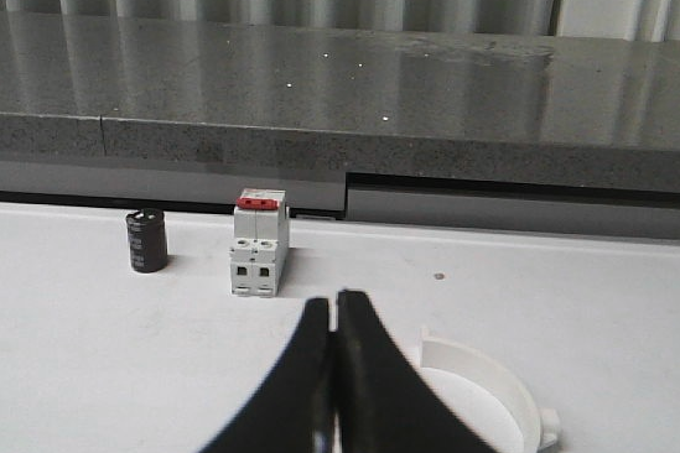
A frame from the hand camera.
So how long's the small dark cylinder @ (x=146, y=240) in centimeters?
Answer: about 5.3 cm
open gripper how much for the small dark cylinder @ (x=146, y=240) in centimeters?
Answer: about 3.0 cm
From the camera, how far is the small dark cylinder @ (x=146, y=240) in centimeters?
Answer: about 49.2 cm
